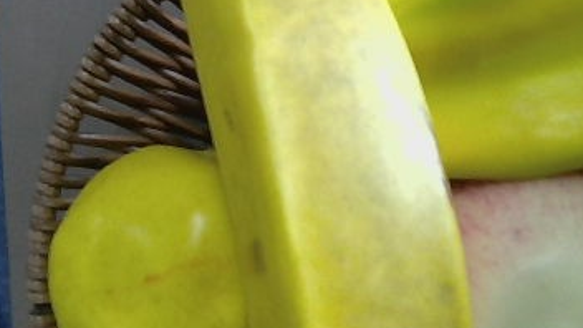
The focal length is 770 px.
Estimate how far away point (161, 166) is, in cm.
17.6
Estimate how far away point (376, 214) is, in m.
0.136
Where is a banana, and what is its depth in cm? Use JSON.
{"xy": [343, 219], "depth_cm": 13.6}
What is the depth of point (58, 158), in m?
0.208
